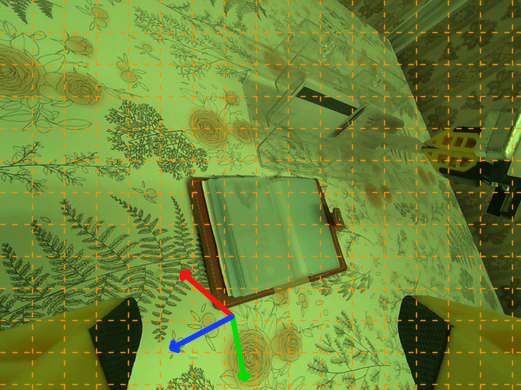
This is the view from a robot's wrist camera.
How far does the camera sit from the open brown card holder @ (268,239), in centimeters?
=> 27.1
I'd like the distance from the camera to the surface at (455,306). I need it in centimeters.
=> 8.1
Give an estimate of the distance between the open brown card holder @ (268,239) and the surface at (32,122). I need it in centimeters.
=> 18.7
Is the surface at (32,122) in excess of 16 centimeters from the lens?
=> Yep
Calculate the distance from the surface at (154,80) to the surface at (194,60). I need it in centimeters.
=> 5.9
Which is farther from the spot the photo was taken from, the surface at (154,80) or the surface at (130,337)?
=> surface at (154,80)
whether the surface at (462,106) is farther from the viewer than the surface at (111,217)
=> Yep
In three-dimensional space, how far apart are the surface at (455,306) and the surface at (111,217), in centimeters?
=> 19.6
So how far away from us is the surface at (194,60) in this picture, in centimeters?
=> 31.2
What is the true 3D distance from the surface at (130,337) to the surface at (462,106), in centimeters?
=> 85.7
